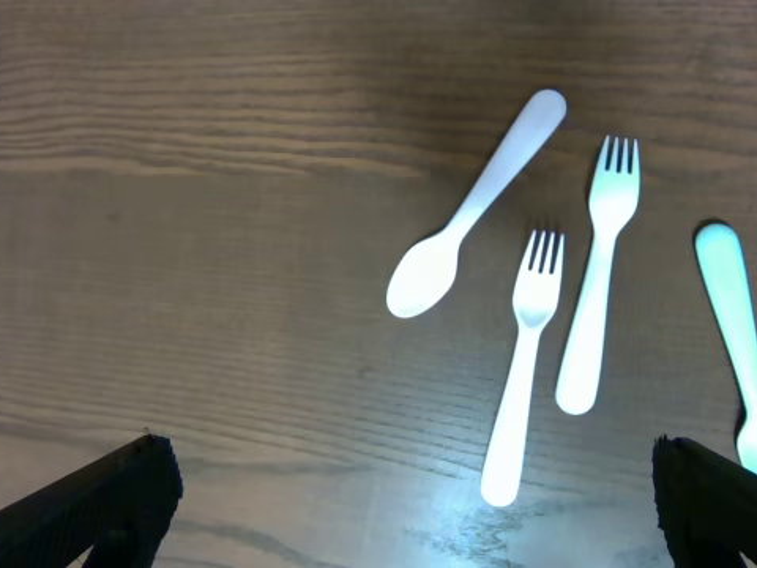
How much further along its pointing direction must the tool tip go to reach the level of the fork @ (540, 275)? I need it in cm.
20.0cm

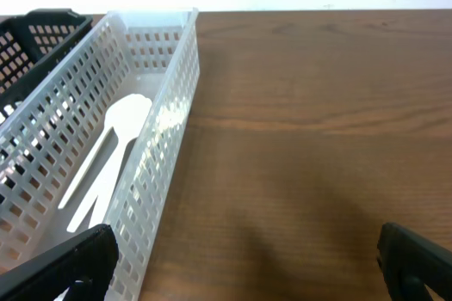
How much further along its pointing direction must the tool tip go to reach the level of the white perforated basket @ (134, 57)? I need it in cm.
33.6cm

